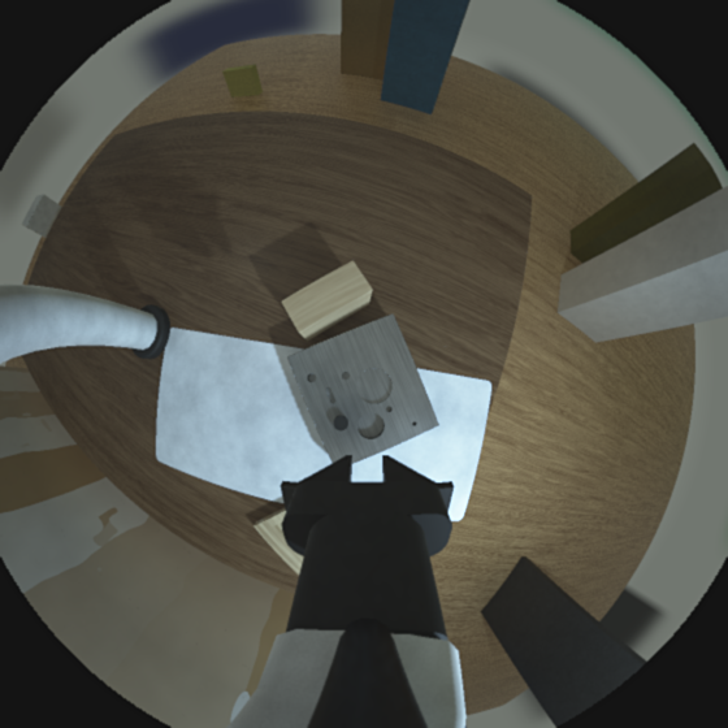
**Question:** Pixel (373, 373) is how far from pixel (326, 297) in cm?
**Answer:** 10.7

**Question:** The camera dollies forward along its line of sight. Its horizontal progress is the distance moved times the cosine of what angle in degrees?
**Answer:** 85

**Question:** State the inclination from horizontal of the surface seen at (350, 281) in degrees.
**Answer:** 0

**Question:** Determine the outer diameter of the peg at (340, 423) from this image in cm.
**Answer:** 1.8

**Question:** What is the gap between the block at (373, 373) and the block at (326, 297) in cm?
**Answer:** 1.5

